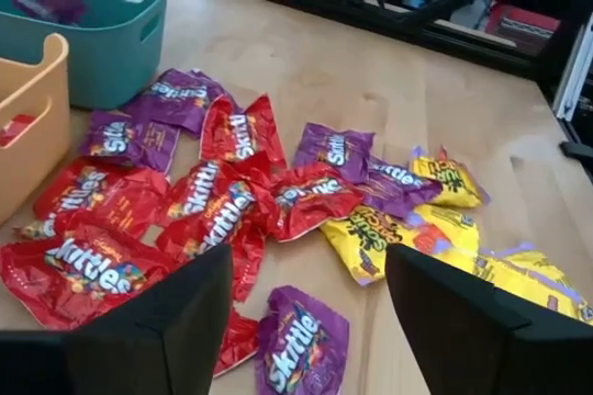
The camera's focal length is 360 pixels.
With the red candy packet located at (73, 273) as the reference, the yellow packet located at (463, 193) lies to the right in the picture.
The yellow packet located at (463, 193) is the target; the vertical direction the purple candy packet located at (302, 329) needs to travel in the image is up.
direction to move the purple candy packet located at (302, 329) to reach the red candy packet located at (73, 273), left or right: left
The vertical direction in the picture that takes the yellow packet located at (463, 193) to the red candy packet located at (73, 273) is down.
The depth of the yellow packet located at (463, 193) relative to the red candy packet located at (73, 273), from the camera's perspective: farther.
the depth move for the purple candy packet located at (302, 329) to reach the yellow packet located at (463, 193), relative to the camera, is farther
